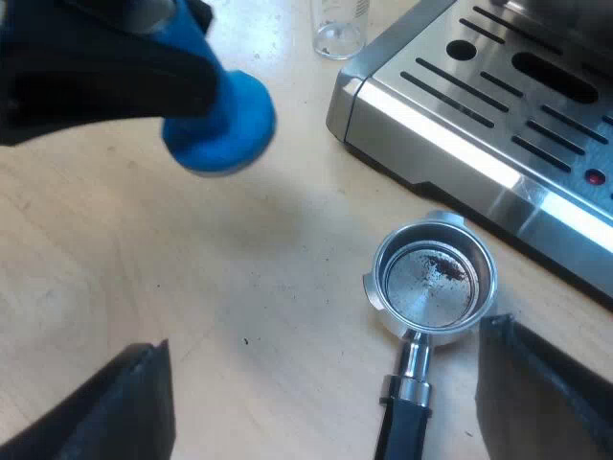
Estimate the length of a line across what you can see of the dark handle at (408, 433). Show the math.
True size ≈ 2.0 cm
Edge pixels: (382, 428), (424, 437)
Apparent size = √((424 - 382)² + (437 - 428)²) = 43 px
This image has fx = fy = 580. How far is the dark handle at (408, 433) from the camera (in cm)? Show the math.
Distance = focal length × true size / apparent size = 580 × 2.0 / 43 = 27.0 cm
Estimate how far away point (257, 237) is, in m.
0.372
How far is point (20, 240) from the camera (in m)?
0.376
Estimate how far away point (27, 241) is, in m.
0.375
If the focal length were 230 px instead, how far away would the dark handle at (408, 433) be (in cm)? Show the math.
Distance = focal length × true size / apparent size = 230 × 2.0 / 43 = 10.7 cm
